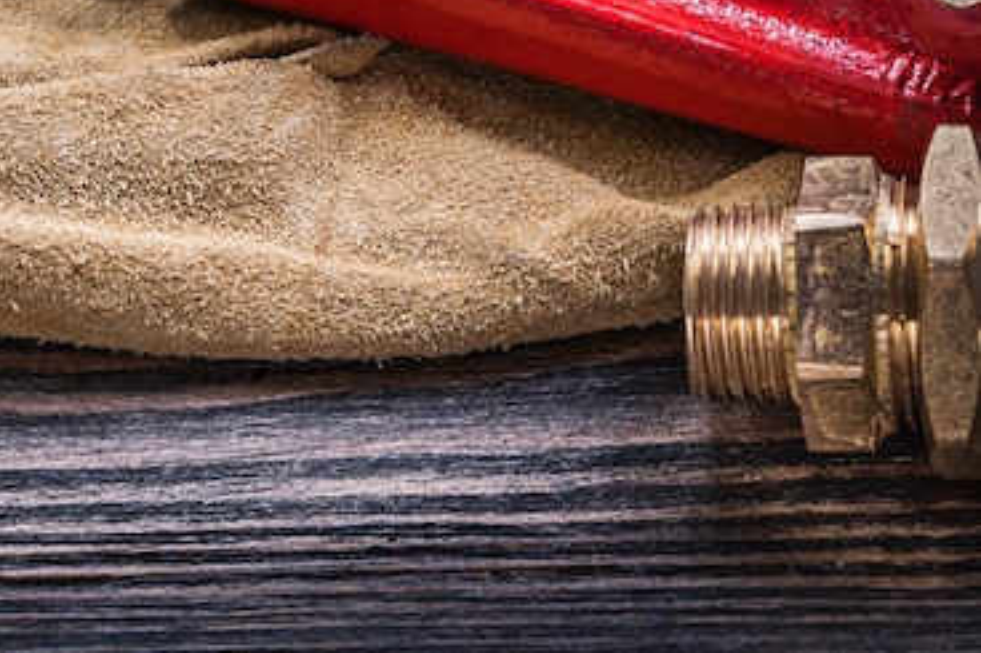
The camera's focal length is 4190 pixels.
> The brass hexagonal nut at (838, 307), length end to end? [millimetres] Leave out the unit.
26
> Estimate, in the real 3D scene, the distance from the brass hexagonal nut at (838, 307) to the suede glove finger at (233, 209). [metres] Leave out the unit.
0.060
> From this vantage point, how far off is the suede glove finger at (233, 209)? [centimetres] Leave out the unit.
40.0
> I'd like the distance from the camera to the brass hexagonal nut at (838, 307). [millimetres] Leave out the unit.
375
